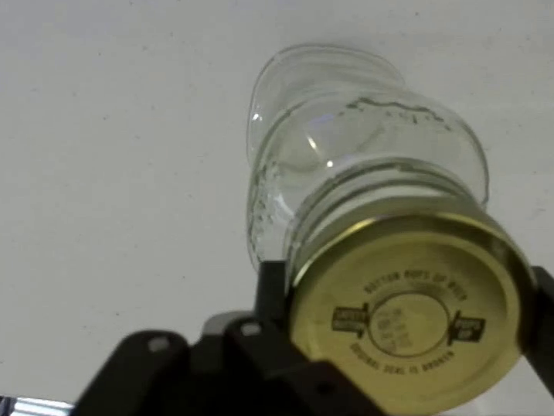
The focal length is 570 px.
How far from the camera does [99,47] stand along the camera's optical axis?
0.296m

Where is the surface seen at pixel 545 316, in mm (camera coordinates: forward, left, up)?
(140, -68, -28)

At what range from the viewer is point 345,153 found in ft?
0.543

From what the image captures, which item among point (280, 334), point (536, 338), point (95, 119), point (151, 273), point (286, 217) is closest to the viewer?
point (280, 334)

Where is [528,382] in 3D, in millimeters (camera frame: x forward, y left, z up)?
(392, -179, -124)

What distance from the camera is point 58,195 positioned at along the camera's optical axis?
12.91 inches

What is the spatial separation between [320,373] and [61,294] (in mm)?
294

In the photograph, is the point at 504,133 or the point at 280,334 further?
the point at 504,133

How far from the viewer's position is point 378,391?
147 mm

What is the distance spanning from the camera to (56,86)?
0.998 feet

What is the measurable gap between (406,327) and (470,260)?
2.3 cm

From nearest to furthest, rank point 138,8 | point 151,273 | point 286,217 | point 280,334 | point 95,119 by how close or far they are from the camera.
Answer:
point 280,334, point 286,217, point 138,8, point 95,119, point 151,273

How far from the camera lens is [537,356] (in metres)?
0.143

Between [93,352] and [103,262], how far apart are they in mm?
68

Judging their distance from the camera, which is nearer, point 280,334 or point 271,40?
point 280,334

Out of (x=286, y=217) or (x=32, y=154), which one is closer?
(x=286, y=217)

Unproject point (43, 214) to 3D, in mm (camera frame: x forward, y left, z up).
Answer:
(333, 134, -4)

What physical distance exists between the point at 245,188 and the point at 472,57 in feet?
0.468

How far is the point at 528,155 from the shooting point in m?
0.322

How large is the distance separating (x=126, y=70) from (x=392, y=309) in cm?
21.7

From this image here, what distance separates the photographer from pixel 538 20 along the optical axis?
29.3 cm

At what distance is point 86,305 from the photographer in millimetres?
358

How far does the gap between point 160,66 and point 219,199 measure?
79 mm
